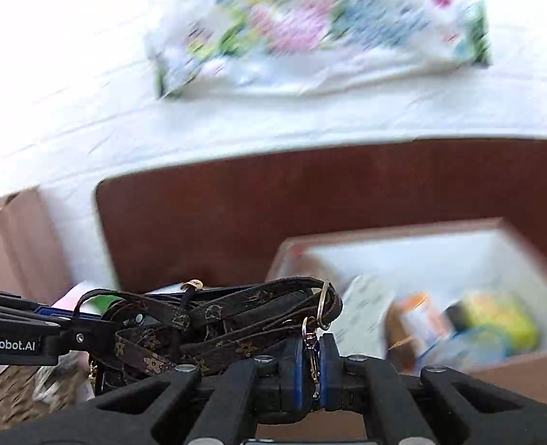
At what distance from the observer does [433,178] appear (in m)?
0.435

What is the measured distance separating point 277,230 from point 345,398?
1.352ft

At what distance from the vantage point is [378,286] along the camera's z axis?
444mm

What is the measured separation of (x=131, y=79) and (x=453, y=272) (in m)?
0.549

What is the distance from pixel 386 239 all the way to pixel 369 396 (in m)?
0.395

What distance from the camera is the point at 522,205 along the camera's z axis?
41.4cm

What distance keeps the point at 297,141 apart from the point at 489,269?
323mm

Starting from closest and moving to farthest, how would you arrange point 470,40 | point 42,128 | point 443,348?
point 443,348 → point 470,40 → point 42,128

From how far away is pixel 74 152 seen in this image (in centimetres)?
53.9

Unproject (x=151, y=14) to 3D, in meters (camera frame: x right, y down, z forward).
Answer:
(-0.176, -0.290, 0.421)

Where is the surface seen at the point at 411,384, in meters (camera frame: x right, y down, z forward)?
(0.035, 0.041, 0.080)

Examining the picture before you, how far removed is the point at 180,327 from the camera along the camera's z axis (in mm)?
152

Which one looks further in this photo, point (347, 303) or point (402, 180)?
point (402, 180)

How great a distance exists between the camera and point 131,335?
158 mm

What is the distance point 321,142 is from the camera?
18.91 inches

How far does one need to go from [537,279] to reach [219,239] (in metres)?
0.418

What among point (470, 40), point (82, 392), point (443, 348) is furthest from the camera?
point (82, 392)

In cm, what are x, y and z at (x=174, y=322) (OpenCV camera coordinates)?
(-4.5, 4.4, 15.3)

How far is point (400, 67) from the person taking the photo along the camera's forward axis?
416mm

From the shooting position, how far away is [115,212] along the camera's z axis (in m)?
0.541

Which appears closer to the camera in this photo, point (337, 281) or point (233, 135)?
point (337, 281)

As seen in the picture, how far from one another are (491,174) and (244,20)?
38.1cm

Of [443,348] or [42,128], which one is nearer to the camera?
[443,348]
